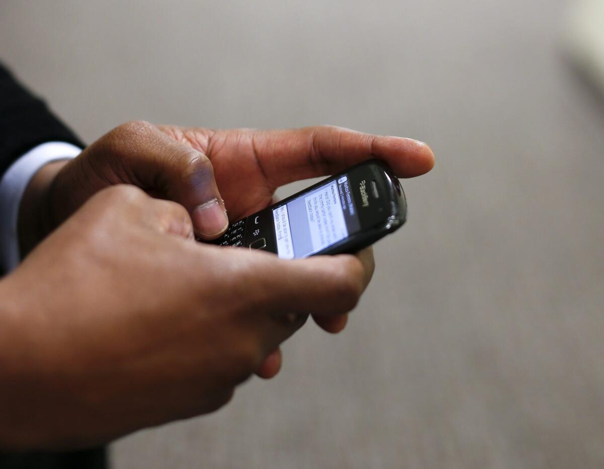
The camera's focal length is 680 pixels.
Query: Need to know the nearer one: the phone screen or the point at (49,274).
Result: point at (49,274)
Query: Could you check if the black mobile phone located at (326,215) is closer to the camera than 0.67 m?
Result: Yes.
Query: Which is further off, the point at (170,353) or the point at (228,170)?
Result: point at (228,170)
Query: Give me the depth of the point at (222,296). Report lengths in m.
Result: 0.223
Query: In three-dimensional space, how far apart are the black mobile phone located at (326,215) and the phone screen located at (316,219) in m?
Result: 0.004
